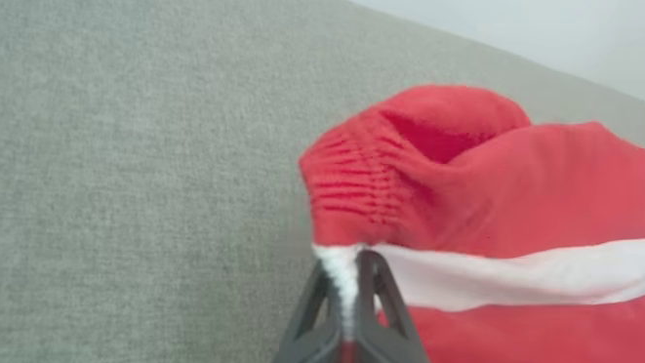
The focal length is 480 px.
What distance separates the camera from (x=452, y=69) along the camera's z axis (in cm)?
37.5

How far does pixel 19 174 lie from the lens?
0.531ft

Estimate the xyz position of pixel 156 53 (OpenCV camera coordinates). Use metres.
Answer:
(-0.076, -0.059, 0.233)

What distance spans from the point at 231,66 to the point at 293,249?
0.360 ft

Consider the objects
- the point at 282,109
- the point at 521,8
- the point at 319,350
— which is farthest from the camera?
the point at 521,8

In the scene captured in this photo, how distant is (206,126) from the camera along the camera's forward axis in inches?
8.32

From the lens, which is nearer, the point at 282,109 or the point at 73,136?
the point at 73,136

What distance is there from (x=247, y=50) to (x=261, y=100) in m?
0.042

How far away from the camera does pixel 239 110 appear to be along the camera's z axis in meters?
0.228

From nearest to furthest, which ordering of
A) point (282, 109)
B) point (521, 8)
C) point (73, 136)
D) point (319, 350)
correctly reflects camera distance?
point (319, 350)
point (73, 136)
point (282, 109)
point (521, 8)

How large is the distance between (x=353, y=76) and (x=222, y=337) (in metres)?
0.190

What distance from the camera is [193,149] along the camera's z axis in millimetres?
199

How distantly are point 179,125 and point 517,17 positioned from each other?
0.571 metres

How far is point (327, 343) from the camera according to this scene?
0.077 meters

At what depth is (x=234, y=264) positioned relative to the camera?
0.172 meters

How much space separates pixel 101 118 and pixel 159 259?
66mm

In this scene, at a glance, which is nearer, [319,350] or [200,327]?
[319,350]

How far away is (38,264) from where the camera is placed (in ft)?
0.475

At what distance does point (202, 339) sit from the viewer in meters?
0.149

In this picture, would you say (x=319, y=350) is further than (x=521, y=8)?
No

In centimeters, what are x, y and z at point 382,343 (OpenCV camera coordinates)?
(1.0, 2.7, 7.6)

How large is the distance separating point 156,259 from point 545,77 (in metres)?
0.448

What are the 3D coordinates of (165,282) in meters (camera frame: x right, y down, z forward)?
(-0.052, 0.034, 0.157)
